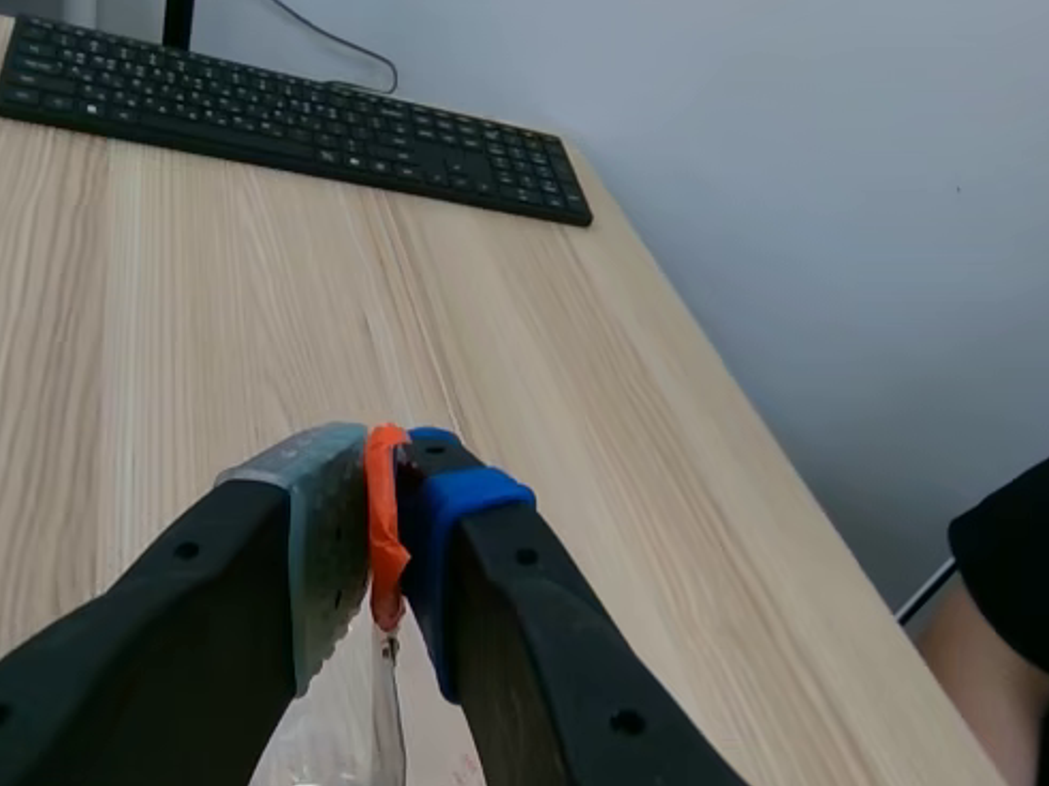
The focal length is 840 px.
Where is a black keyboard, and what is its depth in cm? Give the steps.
Pixel: (75, 80)
Edges: (4, 63), (581, 193)
Apparent span = √((581 − 4)² + (193 − 63)²) = 591 px
Actual span ≈ 41.3 cm
Distance from the camera = focal length × actual span ÷ apparent span = 840 × 41.3 ÷ 591 = 58.7 cm
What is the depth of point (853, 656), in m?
0.42
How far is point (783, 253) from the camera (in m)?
0.74
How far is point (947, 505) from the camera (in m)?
0.81
